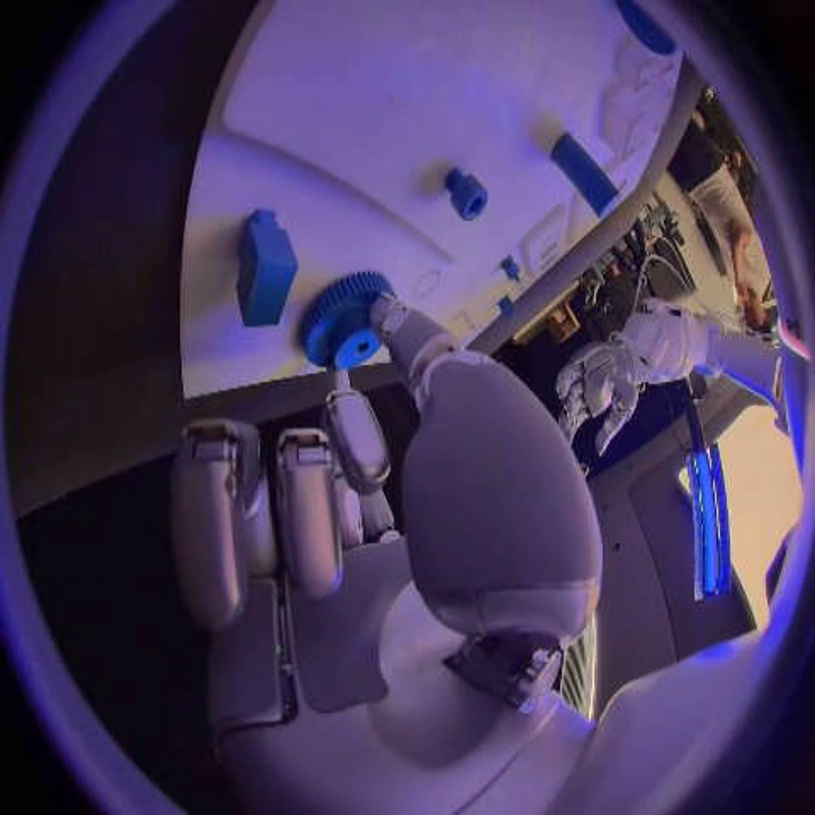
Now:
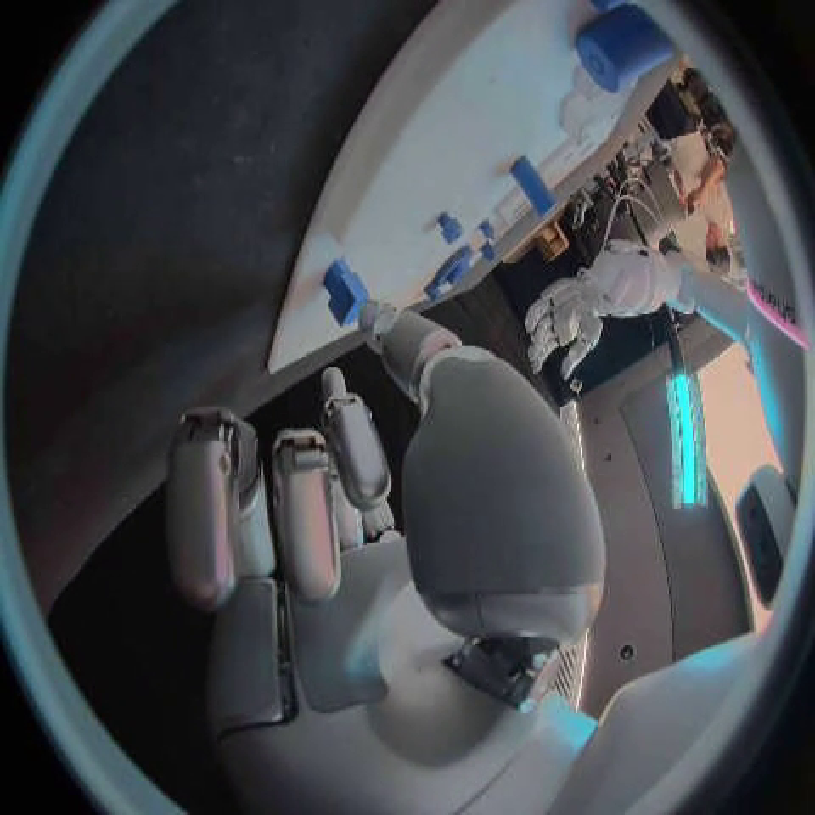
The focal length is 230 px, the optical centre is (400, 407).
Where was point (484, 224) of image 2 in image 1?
[508, 262]
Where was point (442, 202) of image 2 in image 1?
[460, 152]
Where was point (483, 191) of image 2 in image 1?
[517, 175]
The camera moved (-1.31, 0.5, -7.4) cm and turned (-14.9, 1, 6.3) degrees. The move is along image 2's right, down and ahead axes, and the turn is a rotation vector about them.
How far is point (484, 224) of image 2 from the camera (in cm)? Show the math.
Match in image 1: (508, 262)
Lens distortion: too large to triangulate
Depth by eye ≈ 22.7 cm
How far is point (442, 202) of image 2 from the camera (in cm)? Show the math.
Match in image 1: (460, 152)
Lens distortion: too large to triangulate
Depth by eye ≈ 11.7 cm
